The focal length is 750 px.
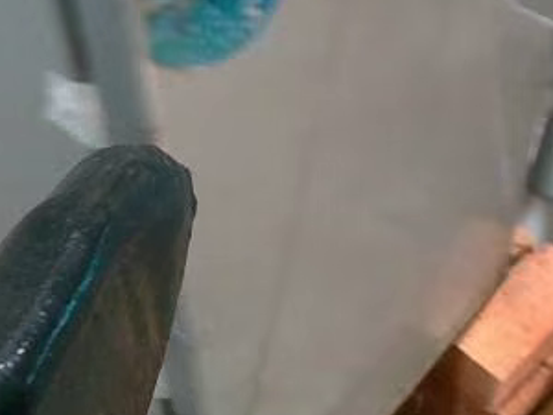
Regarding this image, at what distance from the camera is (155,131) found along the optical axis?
32.1cm

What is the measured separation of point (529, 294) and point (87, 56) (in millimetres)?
673

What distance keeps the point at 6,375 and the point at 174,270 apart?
0.035 m

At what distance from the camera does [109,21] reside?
0.928 ft

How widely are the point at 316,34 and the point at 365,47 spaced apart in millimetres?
50

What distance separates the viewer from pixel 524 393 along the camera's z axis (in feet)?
2.716

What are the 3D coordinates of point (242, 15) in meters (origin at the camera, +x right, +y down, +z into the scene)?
(-0.015, -0.083, 0.322)

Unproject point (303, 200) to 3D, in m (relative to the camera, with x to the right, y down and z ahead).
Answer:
(0.016, -0.004, 0.430)

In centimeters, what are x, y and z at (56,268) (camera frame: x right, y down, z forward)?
(-1.9, 0.5, 7.1)

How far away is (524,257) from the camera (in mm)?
877

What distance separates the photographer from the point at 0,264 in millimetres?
73

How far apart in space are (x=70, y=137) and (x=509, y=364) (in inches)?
23.06

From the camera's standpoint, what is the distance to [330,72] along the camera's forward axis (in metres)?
0.390

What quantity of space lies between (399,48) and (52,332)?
0.389m

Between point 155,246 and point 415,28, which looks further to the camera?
point 415,28

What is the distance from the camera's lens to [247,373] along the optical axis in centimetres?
48.1

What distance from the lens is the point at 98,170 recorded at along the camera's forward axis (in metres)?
0.088

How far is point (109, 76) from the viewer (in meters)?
0.300
